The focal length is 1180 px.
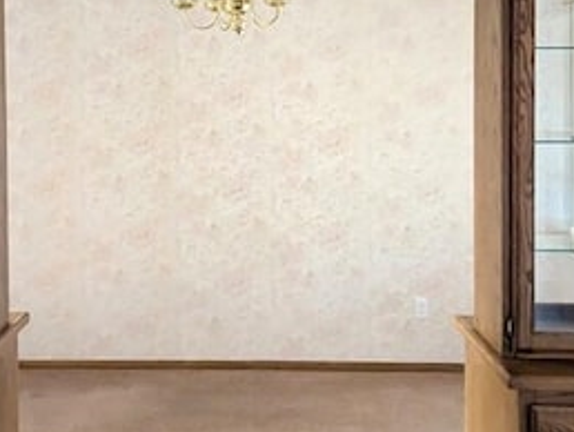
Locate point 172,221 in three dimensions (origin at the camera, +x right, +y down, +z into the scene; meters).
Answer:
(-0.64, 0.03, 6.61)

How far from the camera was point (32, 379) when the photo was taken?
253 inches

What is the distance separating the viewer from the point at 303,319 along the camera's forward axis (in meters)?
6.68

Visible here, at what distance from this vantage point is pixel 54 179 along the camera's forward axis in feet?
21.6

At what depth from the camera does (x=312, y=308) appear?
6679mm

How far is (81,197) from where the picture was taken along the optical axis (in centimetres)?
658

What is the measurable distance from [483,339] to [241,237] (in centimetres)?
353

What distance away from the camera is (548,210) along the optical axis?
299cm

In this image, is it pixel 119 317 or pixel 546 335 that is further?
pixel 119 317

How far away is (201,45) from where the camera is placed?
6514 mm

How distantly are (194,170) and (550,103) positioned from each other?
12.5 feet

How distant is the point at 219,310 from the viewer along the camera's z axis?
21.8 feet

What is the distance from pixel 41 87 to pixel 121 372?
5.41 ft

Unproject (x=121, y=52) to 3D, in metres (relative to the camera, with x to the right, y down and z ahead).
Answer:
(-0.93, -0.91, 6.51)

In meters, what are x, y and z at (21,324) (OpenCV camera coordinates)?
(-0.78, 0.32, 3.45)

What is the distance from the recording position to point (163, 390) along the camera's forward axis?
621 cm

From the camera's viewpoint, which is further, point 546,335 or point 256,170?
point 256,170

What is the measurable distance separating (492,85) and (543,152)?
0.22 m

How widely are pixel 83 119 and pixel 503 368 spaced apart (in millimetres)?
4060

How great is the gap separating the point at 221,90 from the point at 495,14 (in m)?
3.66

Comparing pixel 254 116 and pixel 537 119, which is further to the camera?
pixel 254 116
